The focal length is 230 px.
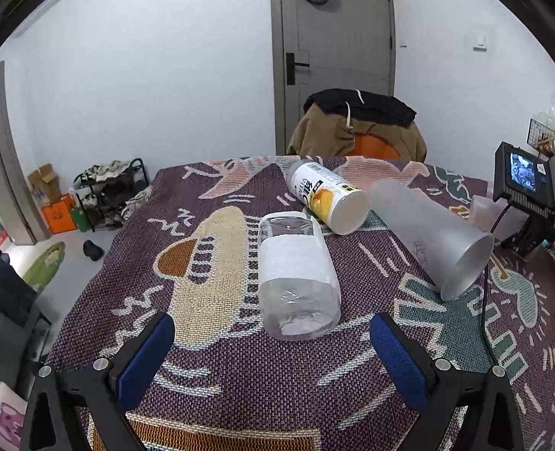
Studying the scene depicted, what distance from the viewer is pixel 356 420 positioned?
0.380 feet

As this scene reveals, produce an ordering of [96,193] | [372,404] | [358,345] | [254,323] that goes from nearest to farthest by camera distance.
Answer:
[372,404], [358,345], [254,323], [96,193]

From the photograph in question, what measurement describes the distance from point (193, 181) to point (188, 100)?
4.314 ft

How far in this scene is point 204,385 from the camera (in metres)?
0.14

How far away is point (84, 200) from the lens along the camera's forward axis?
142.3 centimetres

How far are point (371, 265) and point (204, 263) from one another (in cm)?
18.9

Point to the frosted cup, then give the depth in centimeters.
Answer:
[432,232], 20.5 centimeters

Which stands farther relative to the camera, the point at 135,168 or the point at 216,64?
the point at 135,168

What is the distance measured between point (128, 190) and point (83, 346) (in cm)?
166.1

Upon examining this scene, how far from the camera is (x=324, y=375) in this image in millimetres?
150

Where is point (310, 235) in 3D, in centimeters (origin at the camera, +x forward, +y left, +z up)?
(19.4, -2.7, -0.8)

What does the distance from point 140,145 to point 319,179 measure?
1687 millimetres

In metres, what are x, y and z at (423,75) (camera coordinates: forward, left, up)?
(1.010, -0.898, 0.945)

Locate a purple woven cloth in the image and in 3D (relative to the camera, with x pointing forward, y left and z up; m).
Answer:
(231,381), at (0.146, 0.035, -0.117)

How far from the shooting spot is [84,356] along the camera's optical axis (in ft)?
0.41

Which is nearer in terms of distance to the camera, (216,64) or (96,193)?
(216,64)

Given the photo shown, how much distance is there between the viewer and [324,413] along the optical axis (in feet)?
0.40

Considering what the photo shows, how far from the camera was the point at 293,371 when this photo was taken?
0.15 meters

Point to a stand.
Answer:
(526, 233)

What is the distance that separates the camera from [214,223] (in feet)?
1.04

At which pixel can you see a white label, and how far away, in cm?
[295,274], 15.8 cm
